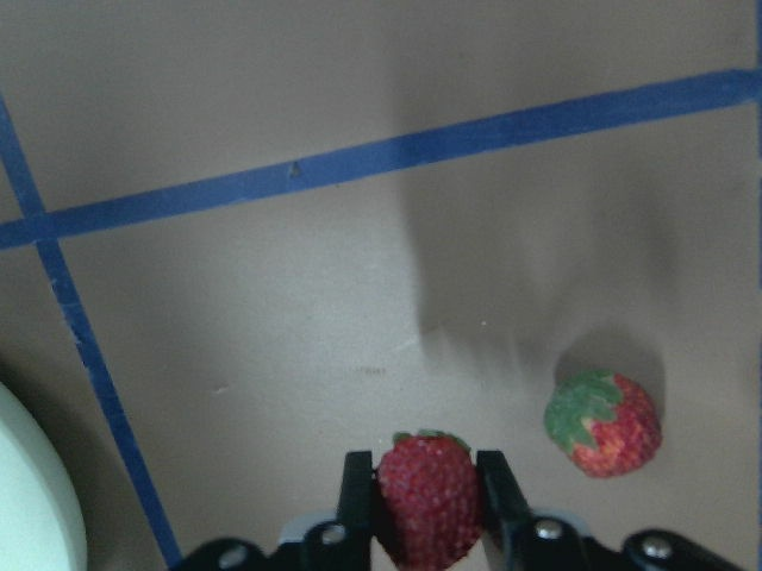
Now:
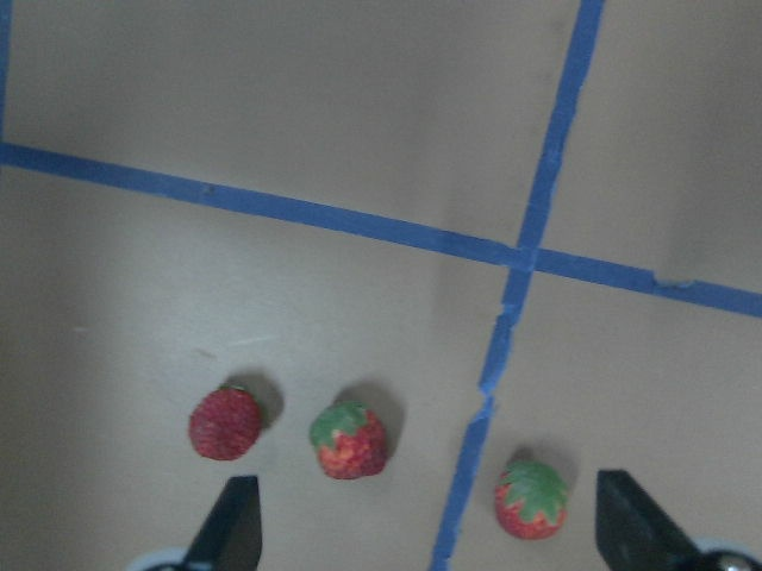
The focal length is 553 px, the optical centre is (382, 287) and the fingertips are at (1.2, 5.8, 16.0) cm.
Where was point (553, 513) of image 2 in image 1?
out of view
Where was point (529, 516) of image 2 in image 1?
out of view
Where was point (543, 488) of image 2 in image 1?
out of view
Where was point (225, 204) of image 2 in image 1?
[321, 178]
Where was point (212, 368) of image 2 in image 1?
[386, 384]
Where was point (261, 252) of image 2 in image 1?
[390, 222]
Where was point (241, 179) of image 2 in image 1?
[327, 137]
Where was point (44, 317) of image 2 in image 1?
[177, 391]
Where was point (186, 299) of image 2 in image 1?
[323, 313]
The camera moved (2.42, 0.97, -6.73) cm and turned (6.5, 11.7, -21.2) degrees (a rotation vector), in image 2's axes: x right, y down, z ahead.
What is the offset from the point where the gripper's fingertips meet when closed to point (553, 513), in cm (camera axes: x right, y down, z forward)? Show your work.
In image 1: out of view, so can't triangulate
Depth by eye ≈ 22.4 cm
Right of the camera = (x - centre x) × depth / focal length = (553 - 382) × 22.4 / 553 = 6.9 cm
Down from the camera = (y - centre y) × depth / focal length = (513 - 287) × 22.4 / 553 = 9.2 cm
From the fingertips = (right, down, depth) - fingertips = (6.9, 9.2, 22.4) - (1.2, 5.8, 16.0) = (5.7, 3.4, 6.4) cm
Between the fingers? no
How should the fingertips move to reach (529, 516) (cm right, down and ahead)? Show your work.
In image 1: out of view, so can't triangulate
Depth by eye ≈ 22.4 cm
Right of the camera = (x - centre x) × depth / focal length = (529 - 382) × 22.4 / 553 = 6.0 cm
Down from the camera = (y - centre y) × depth / focal length = (516 - 287) × 22.4 / 553 = 9.3 cm
From the fingertips = (right, down, depth) - fingertips = (6.0, 9.3, 22.4) - (1.2, 5.8, 16.0) = (4.8, 3.5, 6.4) cm
Between the fingers? no
